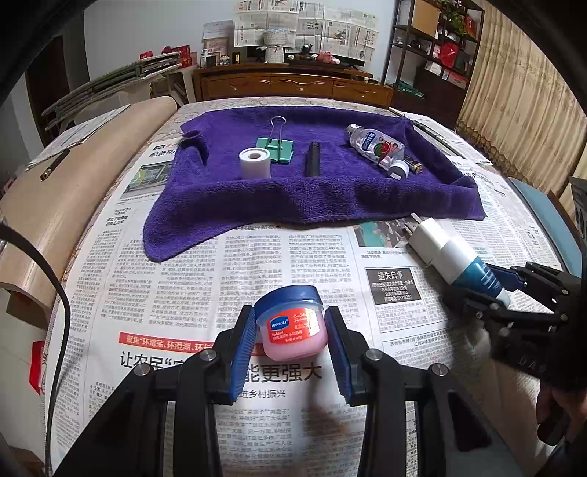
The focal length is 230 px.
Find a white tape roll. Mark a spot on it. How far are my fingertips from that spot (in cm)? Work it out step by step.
Where the fingertips would meet: at (289, 314), depth ≈ 13.1 cm
White tape roll: at (254, 163), depth ≈ 18.5 cm
Forward = object depth - fingertip depth = 18.5 - 13.1 = 5.4 cm
Right of the fingertips ≈ -3.1 cm
Down from the fingertips ≈ -11.6 cm
Total distance = √(forward² + right² + down²) = √(5.4² + (-3.1)² + (-11.6)²) = 13.2 cm
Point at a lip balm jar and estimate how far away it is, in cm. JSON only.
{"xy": [291, 322], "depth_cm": 10.5}
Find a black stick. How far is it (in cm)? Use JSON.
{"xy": [313, 159], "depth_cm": 21.0}
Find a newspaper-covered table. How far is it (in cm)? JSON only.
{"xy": [176, 279], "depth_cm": 14.9}
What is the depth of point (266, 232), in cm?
17.7
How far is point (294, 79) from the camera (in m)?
1.52
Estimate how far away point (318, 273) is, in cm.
15.9
